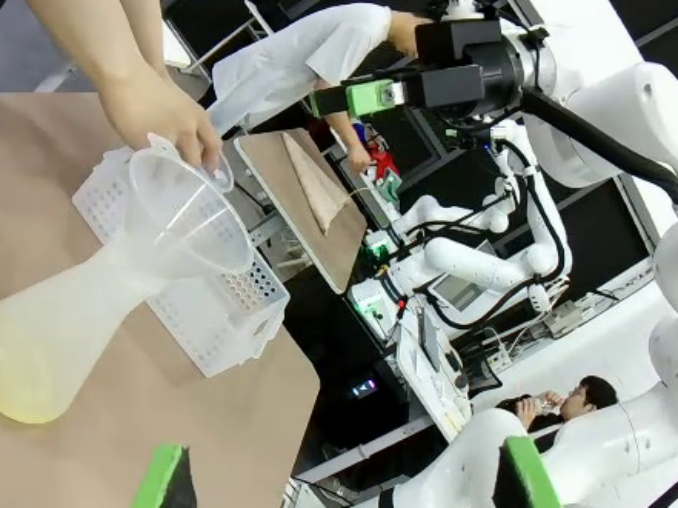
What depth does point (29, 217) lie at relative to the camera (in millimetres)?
511

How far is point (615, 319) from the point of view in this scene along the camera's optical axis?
163.81 inches

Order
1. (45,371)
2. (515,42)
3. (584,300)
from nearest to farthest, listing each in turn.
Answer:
(45,371), (515,42), (584,300)

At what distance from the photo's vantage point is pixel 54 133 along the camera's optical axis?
63.7 cm

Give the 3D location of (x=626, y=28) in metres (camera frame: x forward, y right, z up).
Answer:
(3.698, 2.211, 1.796)

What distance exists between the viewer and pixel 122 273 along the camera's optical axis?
33.5 cm

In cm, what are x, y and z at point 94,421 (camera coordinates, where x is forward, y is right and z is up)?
(44.0, -21.5, -14.2)

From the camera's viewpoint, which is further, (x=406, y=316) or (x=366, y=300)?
(x=406, y=316)

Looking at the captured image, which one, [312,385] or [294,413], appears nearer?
[294,413]

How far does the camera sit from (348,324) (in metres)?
1.998

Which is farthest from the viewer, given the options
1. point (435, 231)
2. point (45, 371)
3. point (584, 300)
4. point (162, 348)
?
point (584, 300)

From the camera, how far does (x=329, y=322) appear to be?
2019 mm

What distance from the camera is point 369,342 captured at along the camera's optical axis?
77.80 inches

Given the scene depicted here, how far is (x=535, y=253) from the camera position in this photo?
1.705m

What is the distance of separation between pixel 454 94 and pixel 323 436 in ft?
8.722

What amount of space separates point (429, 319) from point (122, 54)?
7.538 feet

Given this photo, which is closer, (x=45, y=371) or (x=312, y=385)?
(x=45, y=371)

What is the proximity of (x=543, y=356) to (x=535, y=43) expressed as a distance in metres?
4.275

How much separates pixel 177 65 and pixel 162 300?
0.889 meters

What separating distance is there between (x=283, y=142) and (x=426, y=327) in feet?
3.418

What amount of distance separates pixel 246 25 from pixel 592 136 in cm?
429.9

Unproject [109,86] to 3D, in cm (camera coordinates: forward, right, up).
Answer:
(48.1, -21.5, 16.0)

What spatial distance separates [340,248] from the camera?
80.69 inches
